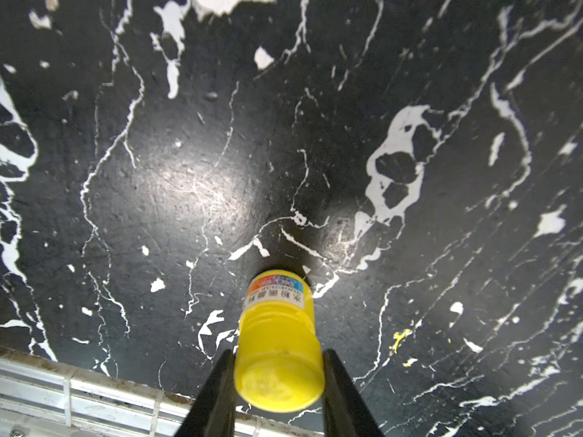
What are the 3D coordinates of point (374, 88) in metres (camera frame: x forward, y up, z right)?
(0.087, 0.042, 0.029)

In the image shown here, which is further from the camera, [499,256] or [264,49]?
[499,256]

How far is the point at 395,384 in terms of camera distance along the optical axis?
5.99 inches

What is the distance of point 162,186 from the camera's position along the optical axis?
4.00 inches

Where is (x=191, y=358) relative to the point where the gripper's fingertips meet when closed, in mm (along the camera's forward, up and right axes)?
(52, -28, -58)

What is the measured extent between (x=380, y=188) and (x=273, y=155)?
4.5cm

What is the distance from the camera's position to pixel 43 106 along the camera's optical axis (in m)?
0.09

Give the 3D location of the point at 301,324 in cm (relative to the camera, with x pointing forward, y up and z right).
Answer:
(8.9, -3.6, 0.3)

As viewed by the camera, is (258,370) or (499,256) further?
(499,256)

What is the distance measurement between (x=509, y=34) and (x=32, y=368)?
290 millimetres

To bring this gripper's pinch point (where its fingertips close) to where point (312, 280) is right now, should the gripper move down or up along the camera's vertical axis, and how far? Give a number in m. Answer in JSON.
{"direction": "up", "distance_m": 0.024}

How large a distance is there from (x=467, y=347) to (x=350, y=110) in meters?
0.14

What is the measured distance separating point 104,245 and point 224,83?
91 mm

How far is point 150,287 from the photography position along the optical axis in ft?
0.41

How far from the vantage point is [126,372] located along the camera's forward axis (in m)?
0.15

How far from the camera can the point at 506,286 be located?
0.12m

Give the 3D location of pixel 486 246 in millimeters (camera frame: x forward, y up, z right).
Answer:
(112, -12, 86)

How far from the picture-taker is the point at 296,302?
3.85 inches

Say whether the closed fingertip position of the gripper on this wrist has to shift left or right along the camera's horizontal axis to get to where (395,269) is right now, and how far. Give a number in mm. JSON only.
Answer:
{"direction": "right", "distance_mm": 52}

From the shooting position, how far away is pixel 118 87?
0.09m

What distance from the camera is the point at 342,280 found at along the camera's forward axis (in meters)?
0.12

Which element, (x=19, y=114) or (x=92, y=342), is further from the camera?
(x=92, y=342)

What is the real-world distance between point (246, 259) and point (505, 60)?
0.386 ft

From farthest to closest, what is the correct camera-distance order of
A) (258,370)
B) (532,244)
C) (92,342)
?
(92,342) > (532,244) > (258,370)

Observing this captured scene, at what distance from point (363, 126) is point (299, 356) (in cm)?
7.8

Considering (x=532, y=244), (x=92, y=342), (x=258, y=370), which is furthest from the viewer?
(x=92, y=342)

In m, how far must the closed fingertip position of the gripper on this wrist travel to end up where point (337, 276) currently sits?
0.04
